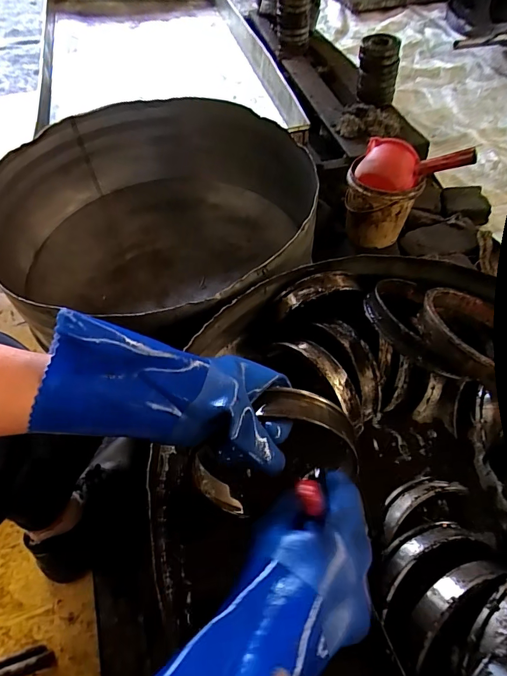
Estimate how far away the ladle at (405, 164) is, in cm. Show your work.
Opposite edges: (366, 148), (476, 161)
Physical span ≈ 25.3 cm
Span in the image = √((476 - 366)² + (161 - 148)²) = 111 px
Focal length ≈ 400 px
Depth = focal length · physical span / span in the image = 400 · 25.3 / 111 = 91.2 cm
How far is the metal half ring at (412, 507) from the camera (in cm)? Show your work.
Opposite edges: (382, 540), (465, 487)
Physical span ≈ 11.0 cm
Span in the image = √((465 - 382)² + (540 - 487)²) = 98 px
Depth = focal length · physical span / span in the image = 400 · 11.0 / 98 = 44.9 cm
